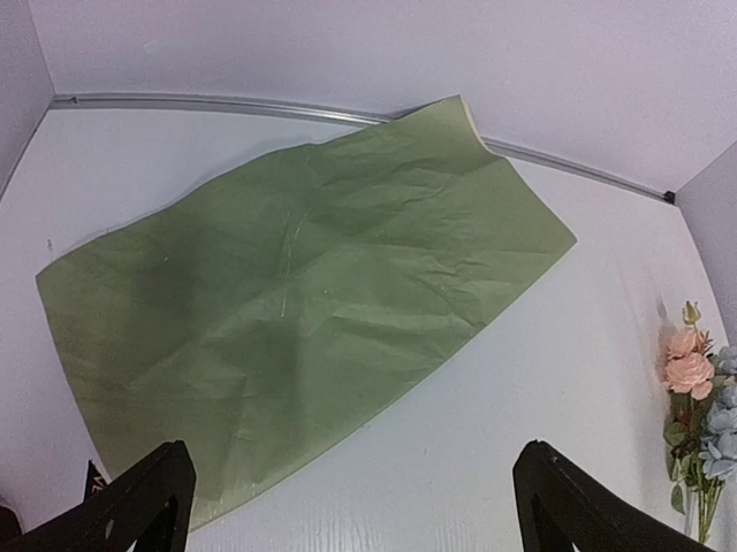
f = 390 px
Camera-to-point x=463, y=507 range? (in centimeters)
roughly 28.8 centimeters
From point x=463, y=507, how far is point x=60, y=150? (in centimeters)
roughly 56.0 centimeters
Distance of point x=295, y=139 relative to point x=677, y=396? (in centimeters)
roughly 60.1 centimeters
Tell me the distance between the camera and point x=250, y=112. (in centimeters)
roughly 44.8 centimeters
